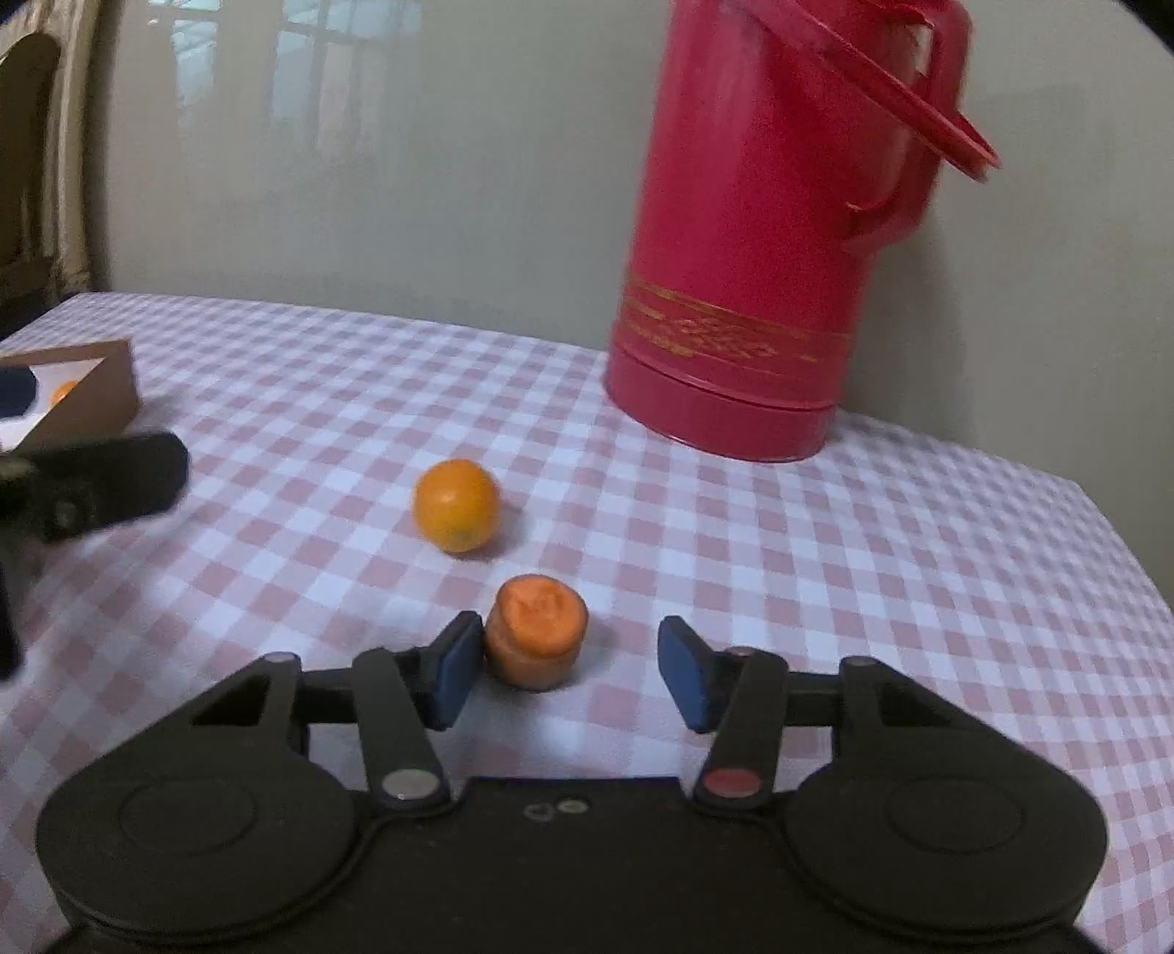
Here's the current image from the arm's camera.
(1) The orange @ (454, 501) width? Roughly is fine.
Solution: approx. 3 cm
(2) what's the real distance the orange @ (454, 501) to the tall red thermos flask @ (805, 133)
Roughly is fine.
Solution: approx. 23 cm
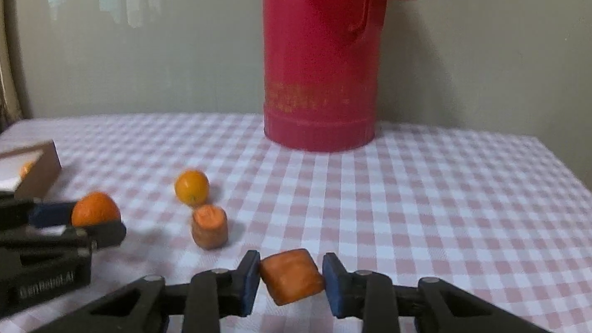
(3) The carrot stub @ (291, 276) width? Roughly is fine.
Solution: approx. 2 cm
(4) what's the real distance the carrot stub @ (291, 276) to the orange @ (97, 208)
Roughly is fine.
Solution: approx. 15 cm
